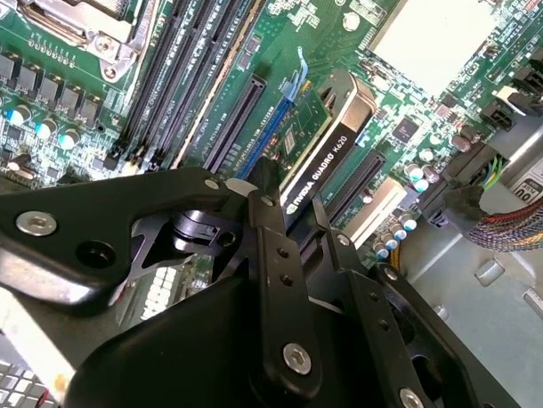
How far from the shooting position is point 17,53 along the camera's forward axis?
17.2 cm

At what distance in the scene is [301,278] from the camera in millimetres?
85

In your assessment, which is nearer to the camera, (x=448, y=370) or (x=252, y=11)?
(x=448, y=370)

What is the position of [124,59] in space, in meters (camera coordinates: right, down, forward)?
(-0.074, -0.072, 0.174)

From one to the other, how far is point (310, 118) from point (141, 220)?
84 millimetres

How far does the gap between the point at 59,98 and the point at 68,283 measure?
16.1 cm

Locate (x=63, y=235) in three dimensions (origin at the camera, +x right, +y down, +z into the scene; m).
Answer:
(-0.039, 0.006, 0.066)

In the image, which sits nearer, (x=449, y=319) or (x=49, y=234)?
(x=49, y=234)

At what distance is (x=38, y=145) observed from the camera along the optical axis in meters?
0.197

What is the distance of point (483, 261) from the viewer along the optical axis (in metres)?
0.187

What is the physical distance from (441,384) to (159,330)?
0.070 metres

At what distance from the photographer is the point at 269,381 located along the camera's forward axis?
0.190ft

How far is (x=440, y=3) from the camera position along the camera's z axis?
16.5cm

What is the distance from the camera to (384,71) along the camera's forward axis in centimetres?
18.4

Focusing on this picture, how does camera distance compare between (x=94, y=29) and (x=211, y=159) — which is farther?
(x=211, y=159)

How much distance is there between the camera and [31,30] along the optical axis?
0.167m

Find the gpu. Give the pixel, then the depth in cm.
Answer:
(321, 154), 13.1 cm

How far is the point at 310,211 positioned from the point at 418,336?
0.058 metres
